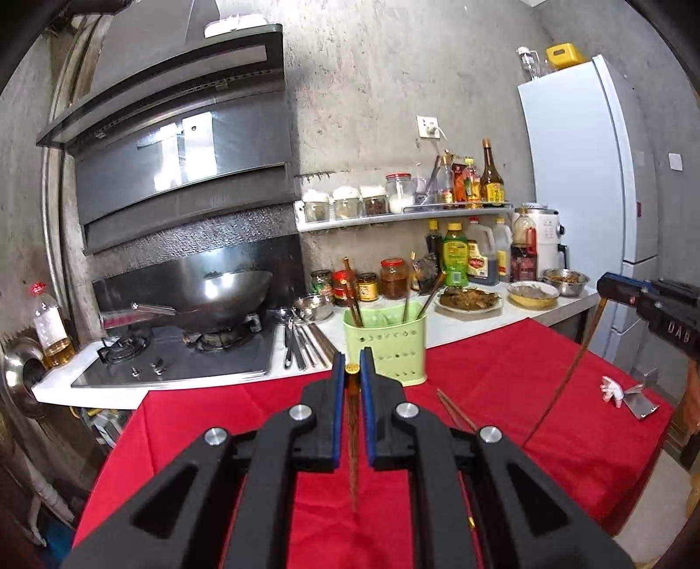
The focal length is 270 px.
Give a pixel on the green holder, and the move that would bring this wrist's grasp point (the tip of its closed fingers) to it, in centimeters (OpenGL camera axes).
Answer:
(385, 346), offset (6.0, -5.0, -30.9)

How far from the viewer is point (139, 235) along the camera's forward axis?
72.2cm

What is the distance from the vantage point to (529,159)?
942 millimetres

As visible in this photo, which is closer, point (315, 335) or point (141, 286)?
point (315, 335)

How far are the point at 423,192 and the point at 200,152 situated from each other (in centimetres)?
74.9

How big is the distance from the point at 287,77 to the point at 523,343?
1084mm

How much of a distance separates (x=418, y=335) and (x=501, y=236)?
2.413 ft

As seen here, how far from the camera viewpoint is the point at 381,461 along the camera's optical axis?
66 mm

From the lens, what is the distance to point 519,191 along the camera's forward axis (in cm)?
98.0

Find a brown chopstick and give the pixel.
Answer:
[352,442]

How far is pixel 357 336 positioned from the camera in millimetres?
433

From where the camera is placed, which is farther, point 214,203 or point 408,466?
point 214,203

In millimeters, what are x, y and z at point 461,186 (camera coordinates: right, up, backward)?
(413, 402, -878)

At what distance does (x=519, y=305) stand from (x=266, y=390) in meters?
0.748

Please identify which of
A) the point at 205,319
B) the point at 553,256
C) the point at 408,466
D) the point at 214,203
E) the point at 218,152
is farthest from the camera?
the point at 553,256

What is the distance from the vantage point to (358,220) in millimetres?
770

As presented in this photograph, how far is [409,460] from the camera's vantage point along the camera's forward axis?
0.066 metres

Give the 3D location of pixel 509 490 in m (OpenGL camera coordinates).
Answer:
(0.039, -0.047, -0.044)

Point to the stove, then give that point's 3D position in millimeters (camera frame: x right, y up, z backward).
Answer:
(184, 359), at (-440, -172, -609)

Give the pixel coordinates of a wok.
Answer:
(228, 298)

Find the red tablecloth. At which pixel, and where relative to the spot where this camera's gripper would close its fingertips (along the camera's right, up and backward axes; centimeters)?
[503,394], offset (26.6, -13.6, -25.6)

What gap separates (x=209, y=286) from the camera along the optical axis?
0.805 metres
